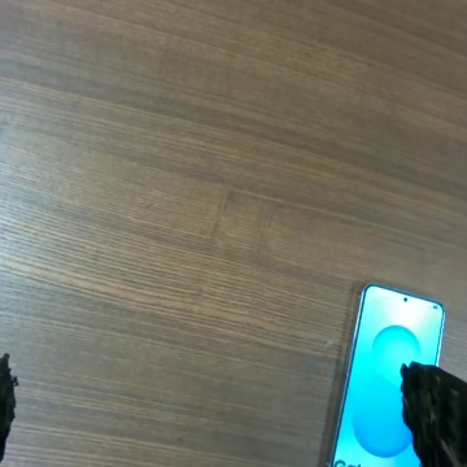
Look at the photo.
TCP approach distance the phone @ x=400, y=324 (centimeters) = 18.7
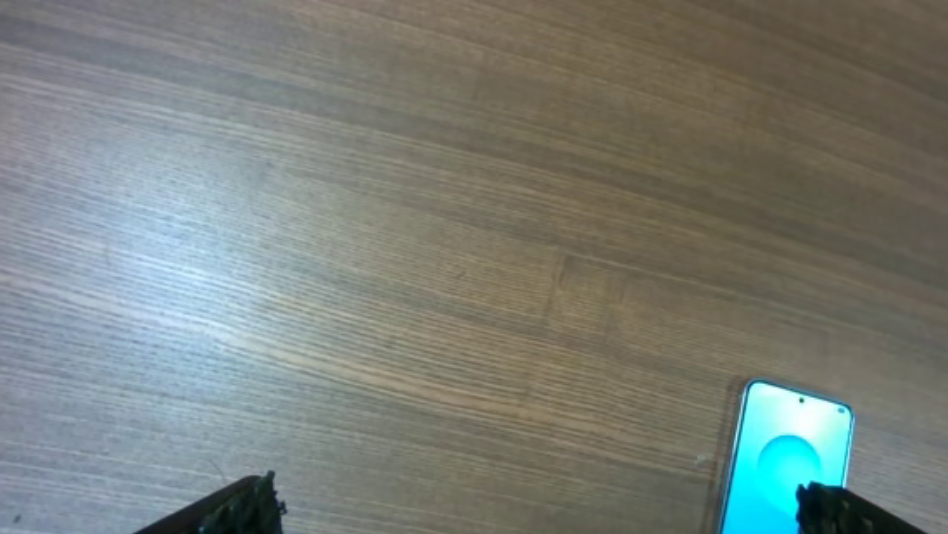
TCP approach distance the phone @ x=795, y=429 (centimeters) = 18.9
